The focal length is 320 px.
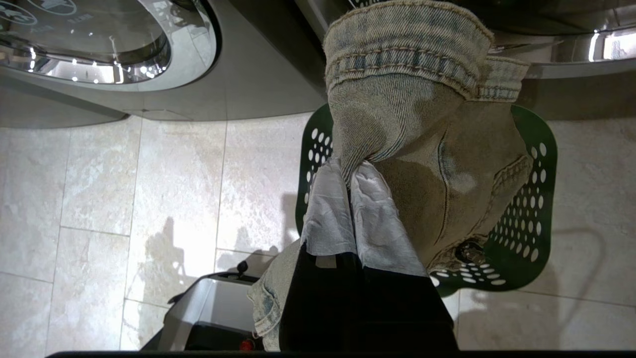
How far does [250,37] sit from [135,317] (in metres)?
0.97

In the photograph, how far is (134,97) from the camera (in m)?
0.75

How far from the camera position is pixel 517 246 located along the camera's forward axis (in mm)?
535

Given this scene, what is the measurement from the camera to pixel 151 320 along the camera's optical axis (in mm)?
998

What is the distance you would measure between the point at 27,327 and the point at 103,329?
1.213ft

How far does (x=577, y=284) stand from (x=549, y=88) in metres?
0.42

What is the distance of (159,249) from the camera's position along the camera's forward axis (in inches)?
39.68

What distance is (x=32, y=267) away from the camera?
1181 mm

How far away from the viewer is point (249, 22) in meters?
0.45

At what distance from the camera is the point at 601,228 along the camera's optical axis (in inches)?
26.13

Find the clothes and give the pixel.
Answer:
(422,148)

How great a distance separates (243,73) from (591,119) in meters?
0.73

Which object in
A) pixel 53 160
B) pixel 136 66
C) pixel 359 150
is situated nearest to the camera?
pixel 359 150

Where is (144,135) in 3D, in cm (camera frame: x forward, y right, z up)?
(105.7, -57.8, 14.7)

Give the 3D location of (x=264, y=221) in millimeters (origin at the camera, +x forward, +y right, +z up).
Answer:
(901, -155, -114)

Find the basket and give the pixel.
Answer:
(527,208)

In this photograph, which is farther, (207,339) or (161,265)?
(161,265)

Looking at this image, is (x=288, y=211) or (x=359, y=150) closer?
(x=359, y=150)

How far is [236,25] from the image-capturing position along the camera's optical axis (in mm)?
447
